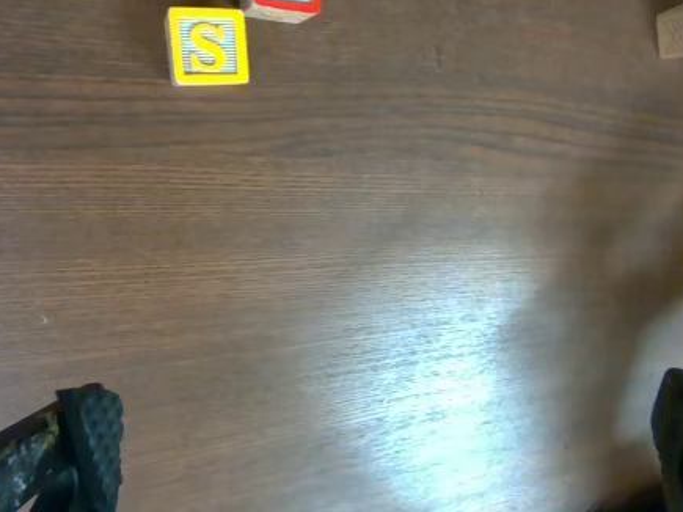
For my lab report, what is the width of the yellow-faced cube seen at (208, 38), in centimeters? 3.1 cm
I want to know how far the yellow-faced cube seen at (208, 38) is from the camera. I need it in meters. 0.211 m
